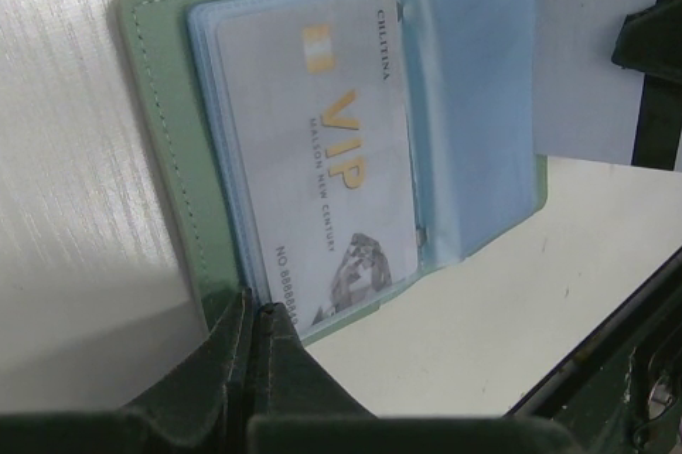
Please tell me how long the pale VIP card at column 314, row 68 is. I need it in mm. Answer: roughly 86 mm
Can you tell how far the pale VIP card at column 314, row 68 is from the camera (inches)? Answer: roughly 5.5 in
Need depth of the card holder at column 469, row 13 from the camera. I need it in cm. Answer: roughly 17.0 cm
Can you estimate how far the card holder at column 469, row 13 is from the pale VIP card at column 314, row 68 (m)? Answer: roughly 0.064 m
